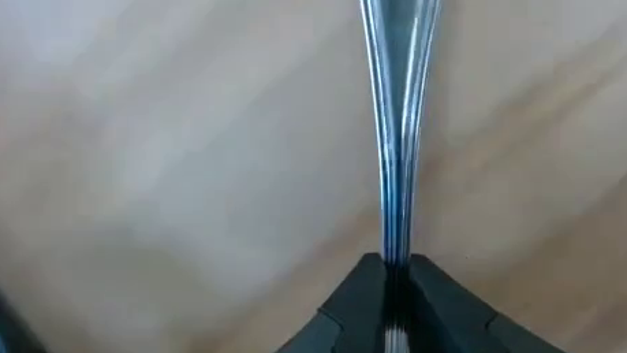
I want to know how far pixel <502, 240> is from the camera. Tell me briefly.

In camera coordinates, pixel <502, 240> has a depth of 0.10 m.

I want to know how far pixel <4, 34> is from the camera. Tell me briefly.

In camera coordinates, pixel <4, 34> has a depth of 0.12 m.

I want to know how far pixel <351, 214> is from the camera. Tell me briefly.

In camera coordinates, pixel <351, 214> has a depth of 0.11 m.

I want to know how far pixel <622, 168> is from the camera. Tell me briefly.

In camera coordinates, pixel <622, 168> has a depth of 0.09 m.

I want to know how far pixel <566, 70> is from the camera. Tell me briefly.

In camera coordinates, pixel <566, 70> has a depth of 0.09 m.

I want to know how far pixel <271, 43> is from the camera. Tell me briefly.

In camera coordinates, pixel <271, 43> has a depth of 0.11 m.

